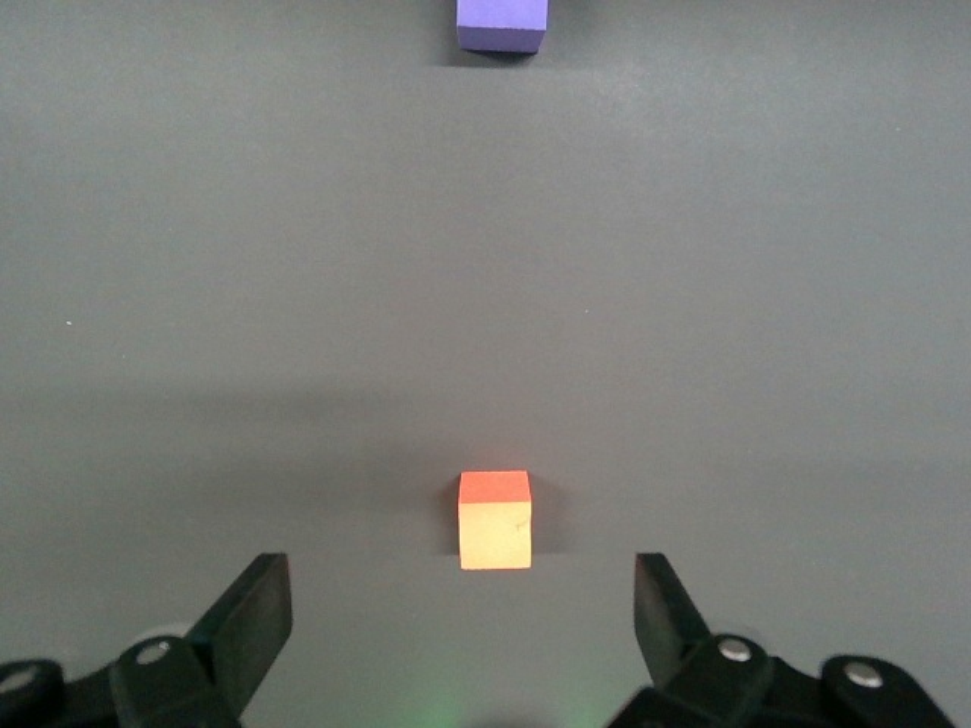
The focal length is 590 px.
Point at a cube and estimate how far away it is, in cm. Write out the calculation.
Position in the image: (493, 499)
Edges: (494, 472), (494, 567)
Size in the image = 567 − 472 = 95 px
Real size ≈ 8.2 cm
Depth = focal length × real size ÷ size in the image = 590 × 8.2 ÷ 95 = 50.9 cm
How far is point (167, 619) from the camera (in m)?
0.577
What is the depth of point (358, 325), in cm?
50.6
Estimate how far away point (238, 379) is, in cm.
51.7
